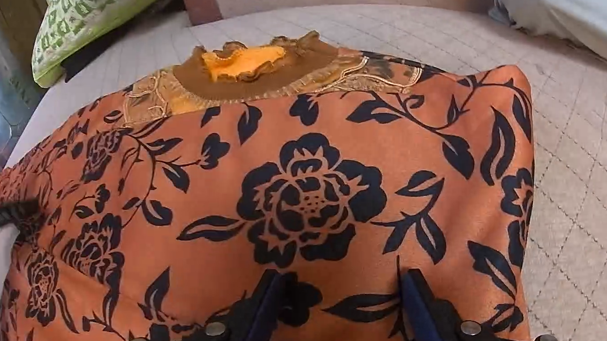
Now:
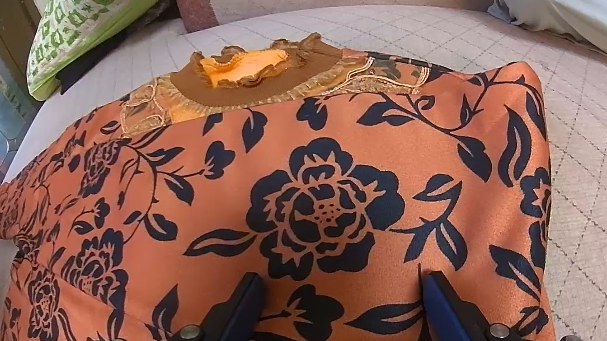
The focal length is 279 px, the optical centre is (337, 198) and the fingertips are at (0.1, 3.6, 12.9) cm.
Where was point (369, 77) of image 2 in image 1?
[362, 76]
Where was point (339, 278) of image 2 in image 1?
[319, 266]
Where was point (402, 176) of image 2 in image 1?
[386, 171]
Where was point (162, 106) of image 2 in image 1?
[164, 97]
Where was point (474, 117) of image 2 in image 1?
[460, 117]
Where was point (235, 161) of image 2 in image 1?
[229, 152]
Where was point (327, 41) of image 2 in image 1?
[325, 40]
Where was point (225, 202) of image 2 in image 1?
[218, 191]
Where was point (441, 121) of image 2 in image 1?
[428, 120]
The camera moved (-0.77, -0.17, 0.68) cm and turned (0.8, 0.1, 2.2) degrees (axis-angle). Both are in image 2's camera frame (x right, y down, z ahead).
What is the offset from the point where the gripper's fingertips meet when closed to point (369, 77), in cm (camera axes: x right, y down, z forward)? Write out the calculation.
Match in image 1: (362, 76)
Lens distortion: small
Without the rotation = (362, 76) rotated by (-0.8, -0.1, -2.2) degrees = (357, 80)
Disparity in x = 357 − 369 = -12 px
Pixels from centre = 357 − 337 = 20 px
Depth = (focal length × move right − pixels from centre × move ahead) / disparity = (279 × (-0.77) − 20 × 0.68) / (-12) = (-214.83 − 13.6) / (-12) = -228.43 / (-12) = 19.0 cm
Right of the camera ≈ 2.3 cm
Down from the camera ≈ -9.0 cm
Offset = (right, down, depth) − fingertips = (2.3, -9.0, 19.0) − (0.1, 3.6, 12.9) = (2.2, -12.6, 6.1) cm
Between the fingers? no
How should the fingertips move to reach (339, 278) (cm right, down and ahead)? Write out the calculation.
Match in image 1: (319, 266)
Lens distortion: small
Without the rotation = (319, 266) rotated by (-0.8, -0.1, -2.2) degrees = (321, 271)
Disparity in x = 321 − 339 = -18 px
Pixels from centre = 321 − 337 = -16 px
Depth = (focal length × move right − pixels from centre × move ahead) / disparity = (279 × (-0.77) − (-16) × 0.68) / (-18) = (-214.83 − (-10.88)) / (-18) = -203.95 / (-18) = 11.3 cm
Right of the camera = (x − centre x) × depth / focal length = (339 − 337) × 11.3 / 279 = 0.1 cm
Down from the camera = (y − centre y) × depth / focal length = (278 − 198) × 11.3 / 279 = 3.2 cm
Offset = (right, down, depth) − fingertips = (0.1, 3.2, 11.3) − (0.1, 3.6, 12.9) = (0.0, -0.4, -1.6) cm
Between the fingers? yes
